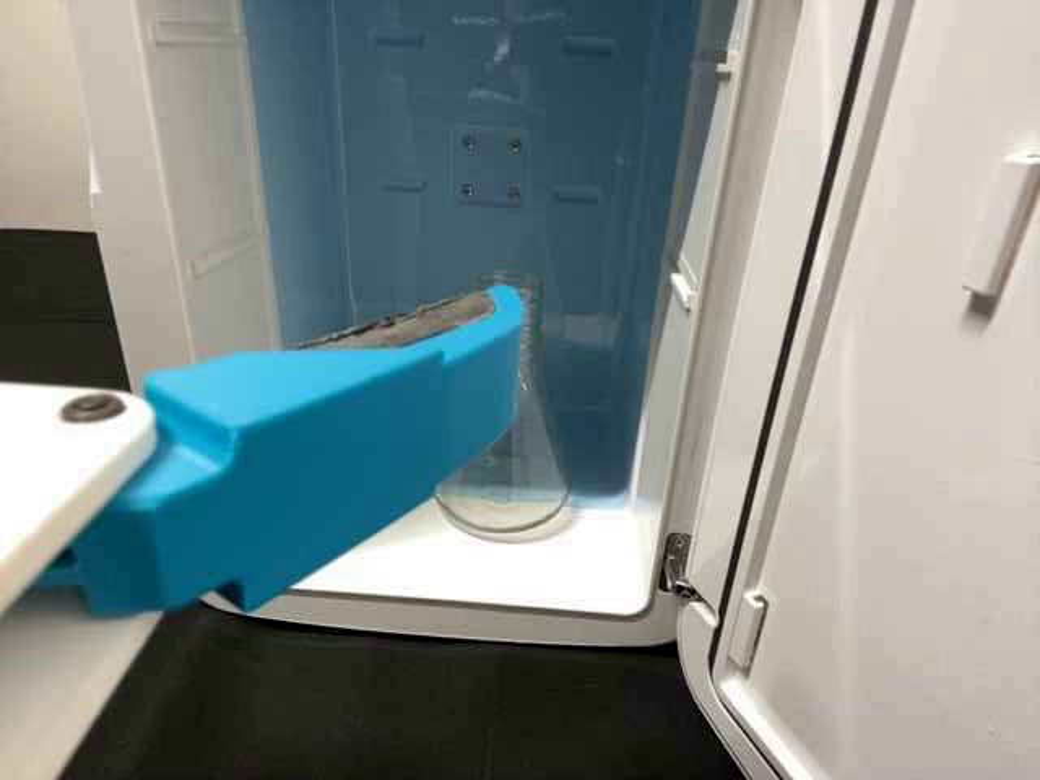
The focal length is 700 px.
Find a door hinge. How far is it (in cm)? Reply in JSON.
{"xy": [676, 545], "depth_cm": 32.8}
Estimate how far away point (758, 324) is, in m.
0.258
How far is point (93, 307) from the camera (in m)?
0.737
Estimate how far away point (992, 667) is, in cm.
19.0
